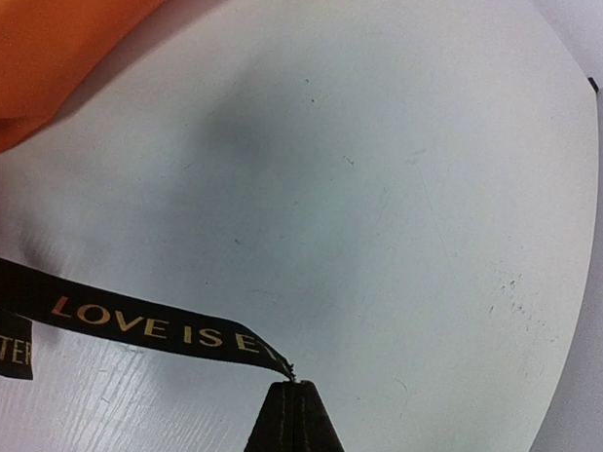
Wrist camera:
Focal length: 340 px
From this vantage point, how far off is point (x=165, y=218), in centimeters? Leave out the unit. 15.1
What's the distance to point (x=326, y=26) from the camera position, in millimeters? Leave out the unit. 194
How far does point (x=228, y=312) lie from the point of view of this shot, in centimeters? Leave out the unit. 15.7
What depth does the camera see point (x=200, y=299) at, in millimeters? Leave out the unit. 153
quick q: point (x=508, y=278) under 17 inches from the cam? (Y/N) Y.
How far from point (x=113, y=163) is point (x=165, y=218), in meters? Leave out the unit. 0.038
